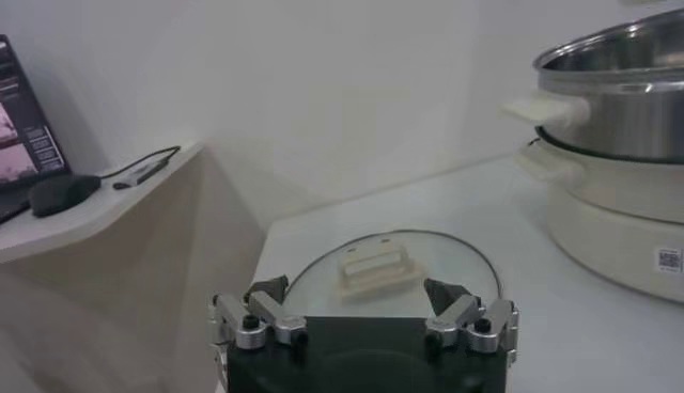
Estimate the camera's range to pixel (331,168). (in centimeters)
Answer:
~71.5 centimeters
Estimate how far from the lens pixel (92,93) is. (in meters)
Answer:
~0.655 meters
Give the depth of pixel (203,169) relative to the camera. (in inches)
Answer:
~28.2 inches
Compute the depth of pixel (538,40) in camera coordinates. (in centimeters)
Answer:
~61.8 centimeters
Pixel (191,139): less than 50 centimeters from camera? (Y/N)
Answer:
N
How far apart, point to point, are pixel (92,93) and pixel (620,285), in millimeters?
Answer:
~865 millimeters
